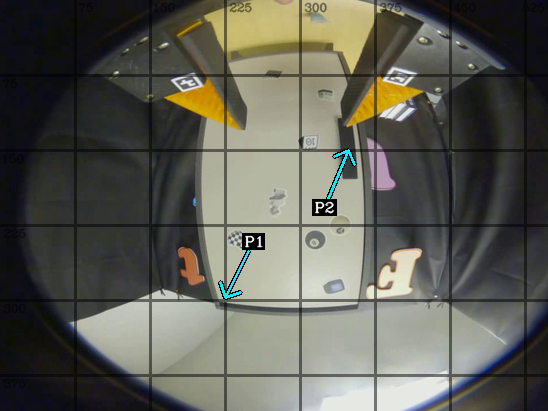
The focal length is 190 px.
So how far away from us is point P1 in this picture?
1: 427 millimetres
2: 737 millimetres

1: 427 millimetres

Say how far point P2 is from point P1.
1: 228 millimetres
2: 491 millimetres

2: 491 millimetres

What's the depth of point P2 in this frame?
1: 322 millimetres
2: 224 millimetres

1: 322 millimetres

